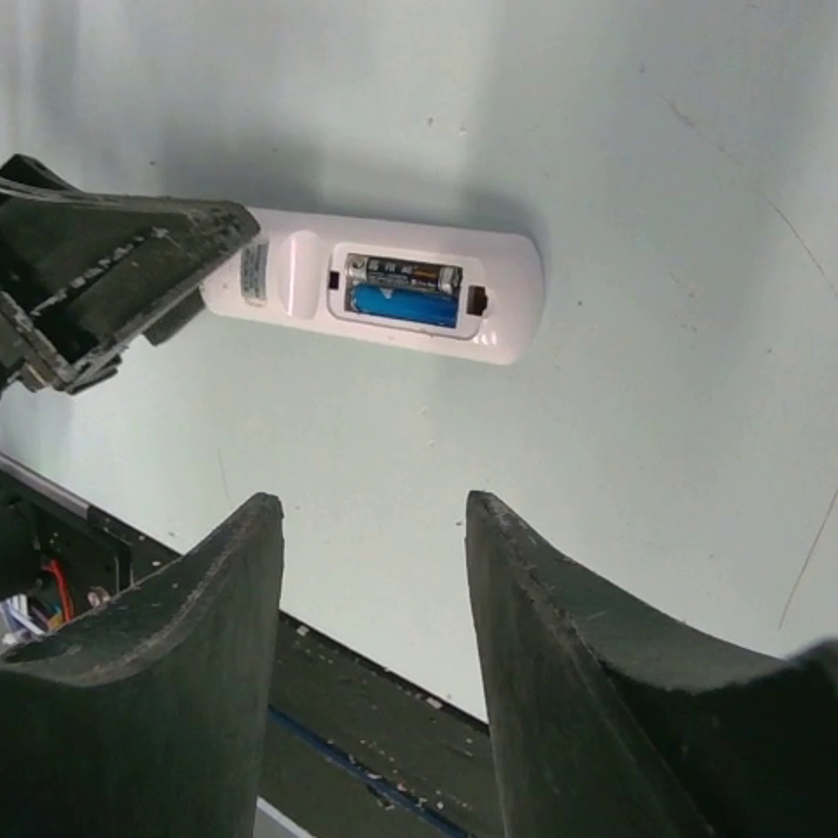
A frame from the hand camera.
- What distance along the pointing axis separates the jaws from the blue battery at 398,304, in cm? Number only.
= 12.8
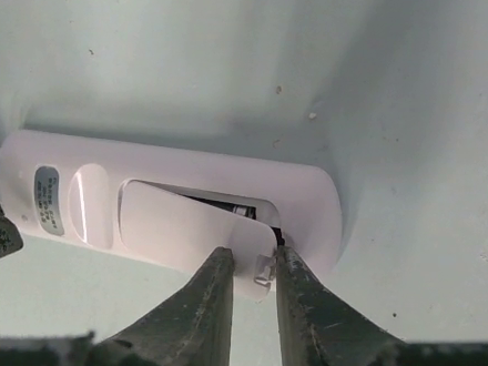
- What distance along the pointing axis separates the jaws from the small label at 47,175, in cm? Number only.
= 4.0
